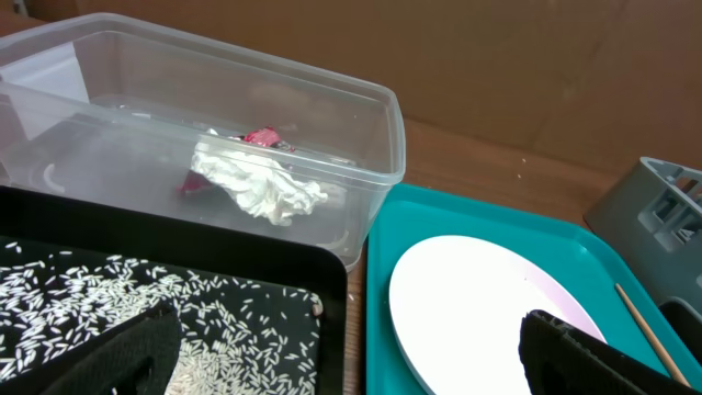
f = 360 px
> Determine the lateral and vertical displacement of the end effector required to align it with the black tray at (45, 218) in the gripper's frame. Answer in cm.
Left by 21.5cm and down by 5.0cm.
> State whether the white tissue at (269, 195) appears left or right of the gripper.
Left.
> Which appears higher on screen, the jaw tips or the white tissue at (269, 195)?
The white tissue at (269, 195).
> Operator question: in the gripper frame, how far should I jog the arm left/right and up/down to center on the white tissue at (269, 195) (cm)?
Left by 6.3cm and down by 4.7cm.
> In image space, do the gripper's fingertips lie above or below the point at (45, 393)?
Above.
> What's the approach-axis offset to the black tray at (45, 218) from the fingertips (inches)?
~5.7in.
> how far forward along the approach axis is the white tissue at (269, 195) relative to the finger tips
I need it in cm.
~17.6cm.
